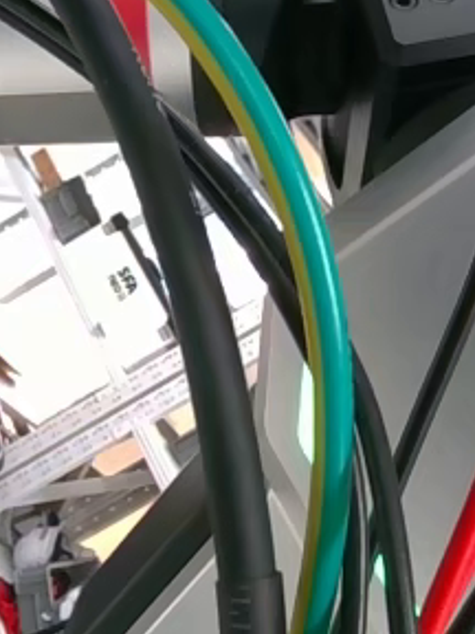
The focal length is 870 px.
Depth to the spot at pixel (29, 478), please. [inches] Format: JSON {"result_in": 93.1}
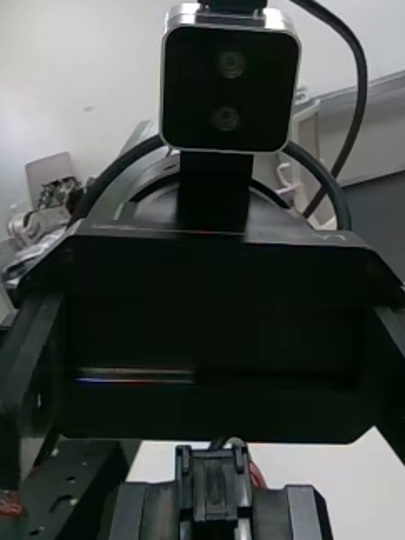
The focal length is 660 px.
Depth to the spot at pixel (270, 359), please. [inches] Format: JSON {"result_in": 8.0}
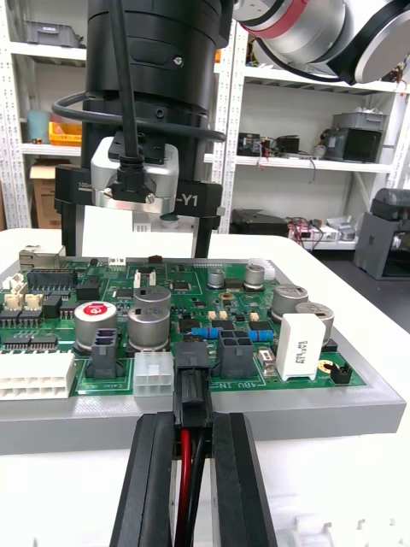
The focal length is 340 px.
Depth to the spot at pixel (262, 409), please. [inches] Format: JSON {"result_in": 4.7}
